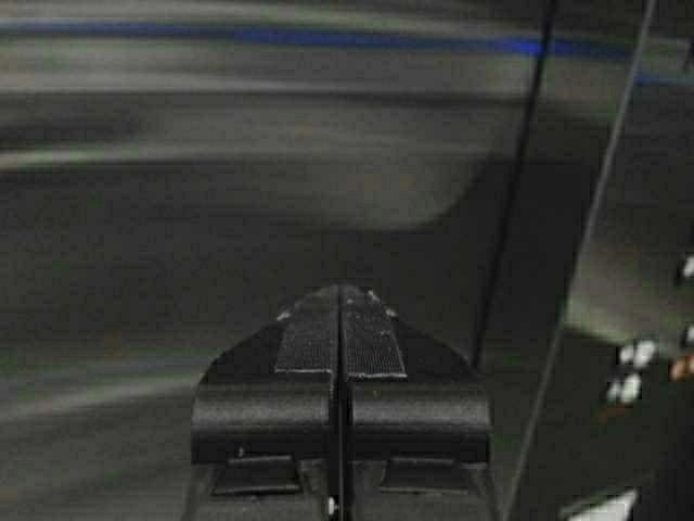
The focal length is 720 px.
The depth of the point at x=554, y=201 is eighteen inches.
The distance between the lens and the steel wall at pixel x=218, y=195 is fifteen inches.
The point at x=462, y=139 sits eighteen inches from the camera.
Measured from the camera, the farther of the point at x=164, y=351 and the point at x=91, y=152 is the point at x=164, y=351.
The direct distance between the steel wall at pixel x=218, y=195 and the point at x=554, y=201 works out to eight inches.
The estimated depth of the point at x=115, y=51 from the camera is thirteen inches.
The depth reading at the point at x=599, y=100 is sixteen inches.
